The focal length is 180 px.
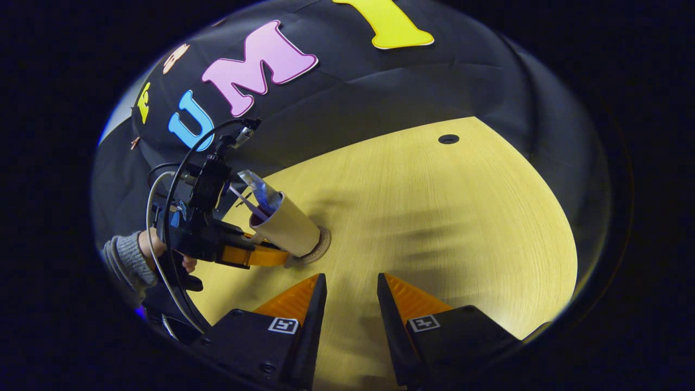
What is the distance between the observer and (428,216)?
236 mm

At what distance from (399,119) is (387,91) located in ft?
0.354

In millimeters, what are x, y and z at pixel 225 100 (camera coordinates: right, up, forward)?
(-423, 390, 389)

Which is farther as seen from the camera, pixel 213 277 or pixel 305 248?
pixel 213 277

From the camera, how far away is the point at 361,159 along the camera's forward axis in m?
0.461

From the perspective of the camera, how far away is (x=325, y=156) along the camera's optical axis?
600 mm

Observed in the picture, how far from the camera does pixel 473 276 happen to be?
0.469 ft

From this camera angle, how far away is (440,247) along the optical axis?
195 mm

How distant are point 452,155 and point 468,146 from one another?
0.058 m

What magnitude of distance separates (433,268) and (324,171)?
0.419m

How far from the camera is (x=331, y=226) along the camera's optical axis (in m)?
0.319

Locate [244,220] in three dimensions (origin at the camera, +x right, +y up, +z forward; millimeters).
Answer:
(-380, -81, 552)

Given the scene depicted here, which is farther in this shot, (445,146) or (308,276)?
(445,146)

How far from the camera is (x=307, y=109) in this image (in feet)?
1.499

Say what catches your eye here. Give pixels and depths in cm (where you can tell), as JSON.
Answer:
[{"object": "round coaster", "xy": [320, 246], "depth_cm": 28.5}, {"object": "cup", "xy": [285, 226], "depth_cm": 24.2}, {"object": "grey sleeve", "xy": [127, 255]}, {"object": "yellow wooden table", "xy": [445, 228], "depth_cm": 20.8}]

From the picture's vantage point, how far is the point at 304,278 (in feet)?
0.828

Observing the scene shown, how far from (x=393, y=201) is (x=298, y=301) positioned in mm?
237

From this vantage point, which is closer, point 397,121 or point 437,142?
point 437,142
